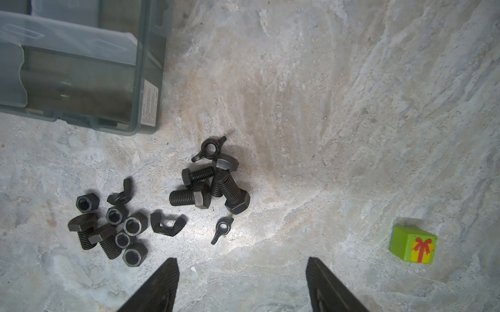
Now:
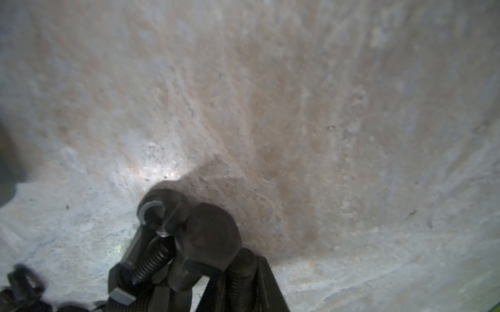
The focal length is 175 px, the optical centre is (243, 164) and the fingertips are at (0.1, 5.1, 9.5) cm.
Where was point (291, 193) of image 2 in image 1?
[259, 142]
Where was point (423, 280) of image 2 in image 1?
[336, 205]
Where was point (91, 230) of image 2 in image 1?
[172, 157]
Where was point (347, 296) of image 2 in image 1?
[296, 216]
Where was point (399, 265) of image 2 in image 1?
[318, 191]
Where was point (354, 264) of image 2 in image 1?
[295, 188]
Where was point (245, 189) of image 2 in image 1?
[240, 139]
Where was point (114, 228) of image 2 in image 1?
[182, 156]
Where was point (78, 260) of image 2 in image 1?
[159, 175]
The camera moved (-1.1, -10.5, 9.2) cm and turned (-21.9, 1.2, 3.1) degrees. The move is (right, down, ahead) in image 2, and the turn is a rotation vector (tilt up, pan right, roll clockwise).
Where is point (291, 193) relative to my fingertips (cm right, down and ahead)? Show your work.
In image 1: (259, 142)
Lens distortion: small
Corrected for the turn = (259, 142) rotated by (21.9, -1.2, -3.1) degrees = (254, 66)
Parallax in y = 66 - 193 = -127 px
Pixels from centre = 66 - 164 = -98 px
Depth = (focal length · move down - pixels from centre · move ahead) / parallax = (175 · (-10.5) - (-98) · 9.2) / (-127) = (-1837.5 - (-901.6)) / (-127) = -935.9 / (-127) = 7.4 cm
Right of the camera = (x - centre x) · depth / focal length = (291 - 243) · 7.4 / 175 = 2.0 cm
Down from the camera = (y - centre y) · depth / focal length = (193 - 164) · 7.4 / 175 = 1.2 cm
From the fingertips = (right, down, depth) - fingertips = (2.0, 1.2, 7.4) - (0.1, 5.1, 9.5) = (1.9, -3.9, -2.1) cm
Would closing now pinch that exact spot? no
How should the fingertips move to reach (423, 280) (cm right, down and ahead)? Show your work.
In image 1: (336, 205)
Lens distortion: small
Corrected for the turn = (336, 205) rotated by (21.9, -1.2, -3.1) degrees = (331, 132)
Parallax in y = 132 - 280 = -148 px
Pixels from centre = 132 - 164 = -32 px
Depth = (focal length · move down - pixels from centre · move ahead) / parallax = (175 · (-10.5) - (-32) · 9.2) / (-148) = (-1837.5 - (-294.4)) / (-148) = -1543.1 / (-148) = 10.4 cm
Right of the camera ≈ 10.8 cm
Down from the camera ≈ 6.4 cm
From the fingertips = (right, down, depth) - fingertips = (10.8, 6.4, 10.4) - (0.1, 5.1, 9.5) = (10.7, 1.3, 0.9) cm
Would closing now pinch that exact spot? no
